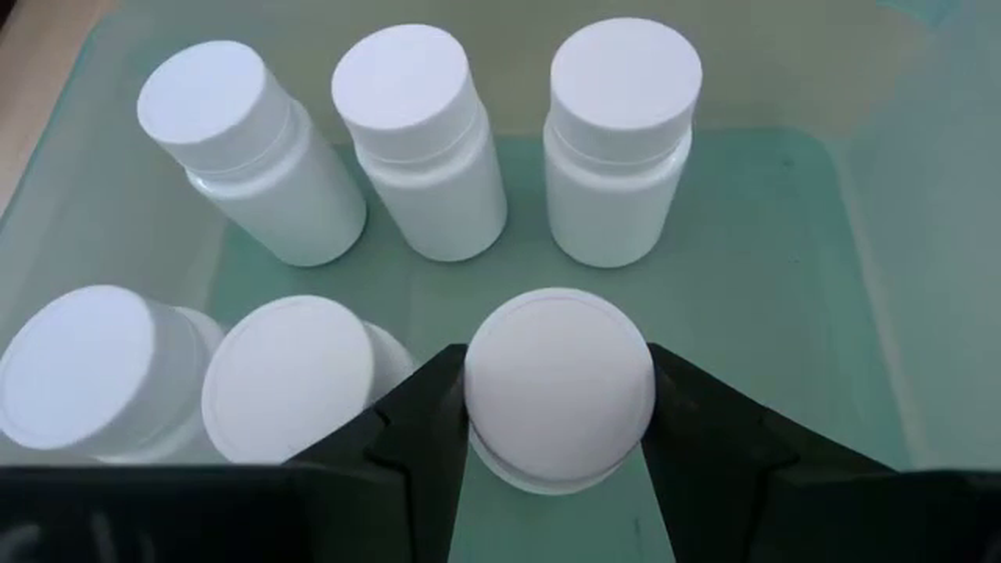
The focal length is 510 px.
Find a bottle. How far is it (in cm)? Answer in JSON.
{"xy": [221, 116], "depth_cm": 13.0}
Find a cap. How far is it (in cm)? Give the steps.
Pixel: (627, 68)
Endpoints: (551, 86), (696, 95)
Apparent size = √((696 − 551)² + (95 − 86)²) = 145 px
Actual size ≈ 3.3 cm
Depth = focal length × actual size ÷ apparent size = 510 × 3.3 ÷ 145 = 11.6 cm
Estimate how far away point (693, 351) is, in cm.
16.0
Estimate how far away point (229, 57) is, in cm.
13.6
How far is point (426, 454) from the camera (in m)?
0.069
